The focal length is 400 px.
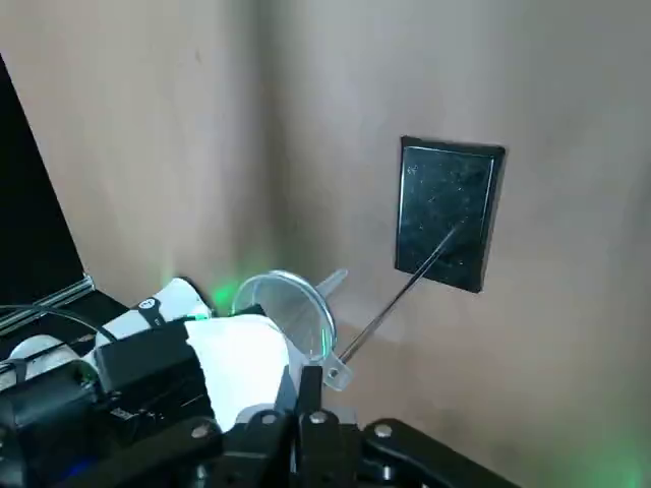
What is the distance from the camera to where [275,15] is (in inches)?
22.43

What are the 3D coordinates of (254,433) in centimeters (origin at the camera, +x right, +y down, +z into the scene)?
(-1.8, 4.8, 10.0)

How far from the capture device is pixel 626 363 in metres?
0.491

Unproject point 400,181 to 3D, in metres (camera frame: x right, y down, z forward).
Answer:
(0.103, -0.090, 0.554)

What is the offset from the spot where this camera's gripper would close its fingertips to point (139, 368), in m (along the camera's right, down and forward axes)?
(-0.116, 0.027, 0.105)

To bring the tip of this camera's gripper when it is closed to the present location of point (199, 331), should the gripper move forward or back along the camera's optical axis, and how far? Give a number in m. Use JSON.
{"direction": "forward", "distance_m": 0.029}

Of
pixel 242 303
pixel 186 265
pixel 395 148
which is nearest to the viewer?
pixel 242 303

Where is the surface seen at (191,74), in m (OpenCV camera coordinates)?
(-0.247, -0.313, 0.716)

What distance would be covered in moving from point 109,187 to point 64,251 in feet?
1.729

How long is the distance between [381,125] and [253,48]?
24.8 centimetres

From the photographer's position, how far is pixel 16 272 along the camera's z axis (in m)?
1.335

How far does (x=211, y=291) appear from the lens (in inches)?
39.00

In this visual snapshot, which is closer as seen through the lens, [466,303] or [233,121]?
[466,303]

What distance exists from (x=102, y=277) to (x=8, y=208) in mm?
352

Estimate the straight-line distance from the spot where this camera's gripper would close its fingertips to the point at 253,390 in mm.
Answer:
23

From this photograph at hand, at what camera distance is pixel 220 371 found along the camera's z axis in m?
0.171

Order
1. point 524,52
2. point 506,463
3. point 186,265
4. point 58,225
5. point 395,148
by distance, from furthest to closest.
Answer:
point 58,225
point 186,265
point 506,463
point 395,148
point 524,52

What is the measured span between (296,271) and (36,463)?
549 millimetres

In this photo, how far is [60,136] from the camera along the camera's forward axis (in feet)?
3.668

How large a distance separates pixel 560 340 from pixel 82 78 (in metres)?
1.112

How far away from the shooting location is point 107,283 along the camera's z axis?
4.528 ft

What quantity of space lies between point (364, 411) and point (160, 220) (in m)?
0.672

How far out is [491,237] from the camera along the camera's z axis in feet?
1.714

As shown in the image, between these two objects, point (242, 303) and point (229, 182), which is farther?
point (229, 182)

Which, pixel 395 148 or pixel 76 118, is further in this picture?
pixel 76 118

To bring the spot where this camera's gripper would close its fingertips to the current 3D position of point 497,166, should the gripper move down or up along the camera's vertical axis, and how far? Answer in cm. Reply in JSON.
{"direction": "up", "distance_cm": 15.0}

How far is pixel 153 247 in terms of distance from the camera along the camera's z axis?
1073 mm
